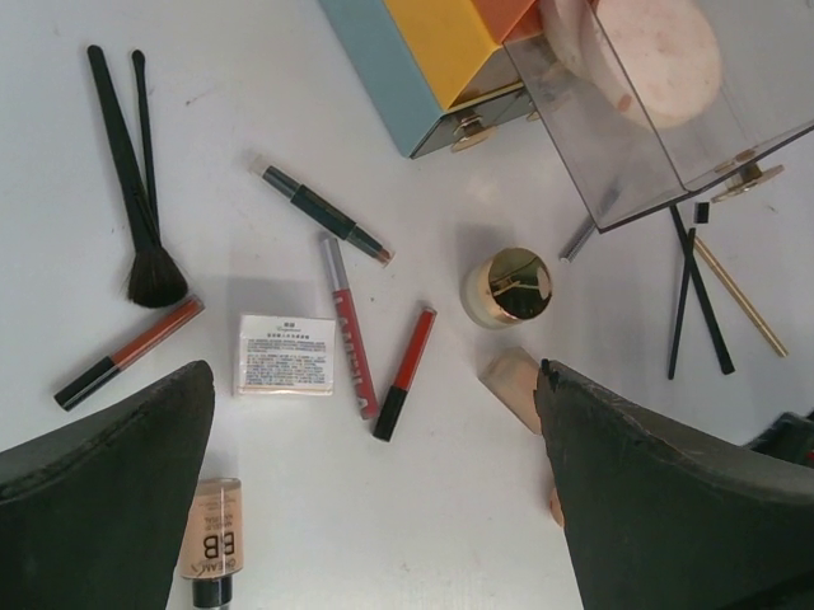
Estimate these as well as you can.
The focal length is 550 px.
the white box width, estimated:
6 cm
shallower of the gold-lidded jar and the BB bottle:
the BB bottle
